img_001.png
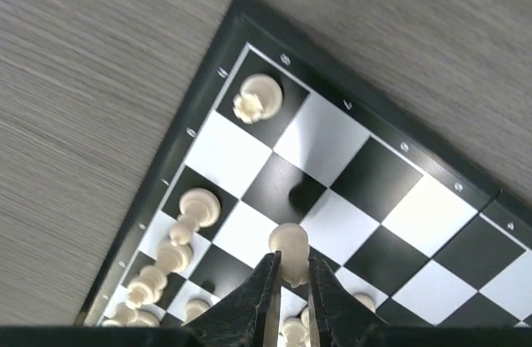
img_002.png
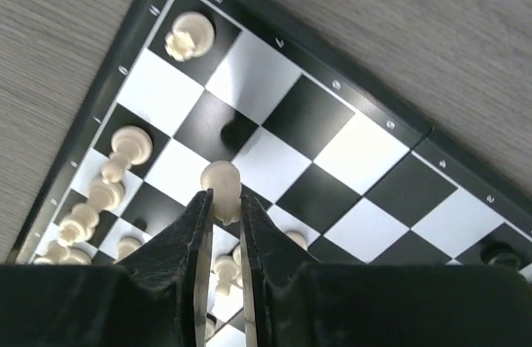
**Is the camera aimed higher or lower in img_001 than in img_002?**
higher

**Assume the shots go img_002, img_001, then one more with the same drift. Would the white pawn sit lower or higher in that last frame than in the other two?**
lower

